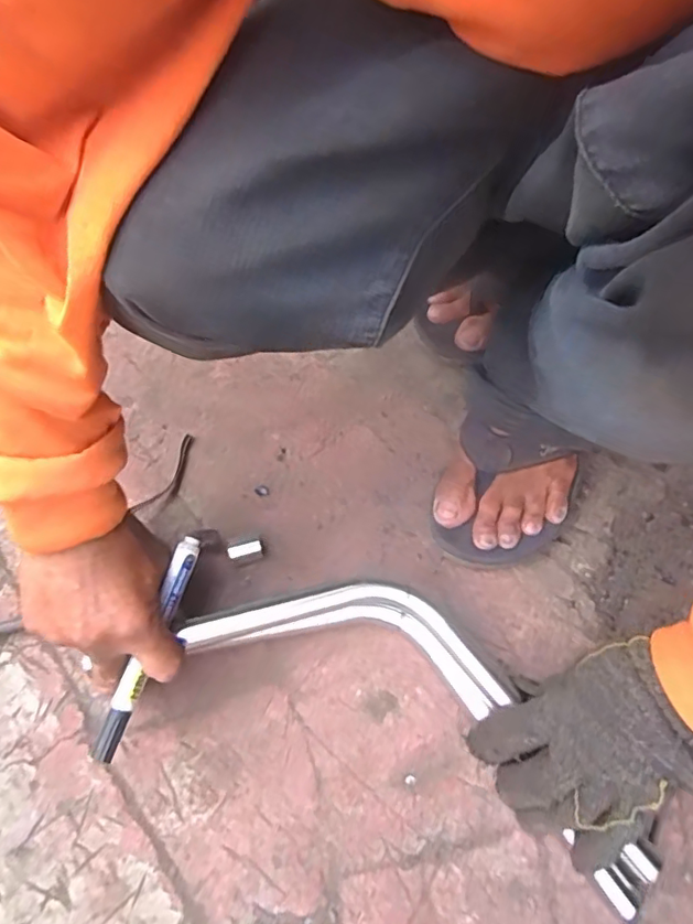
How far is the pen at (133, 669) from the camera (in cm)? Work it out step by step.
Edges: (194, 535), (100, 763)
Physical span parallel to the image plane ≈ 16.0 cm
Span in pixels = √((194 − 100)² + (763 − 535)²) = 247 px
Focal length ≈ 620 px
Depth = focal length × physical span ÷ span in pixels = 620 × 16.0 ÷ 247 = 40.2 cm
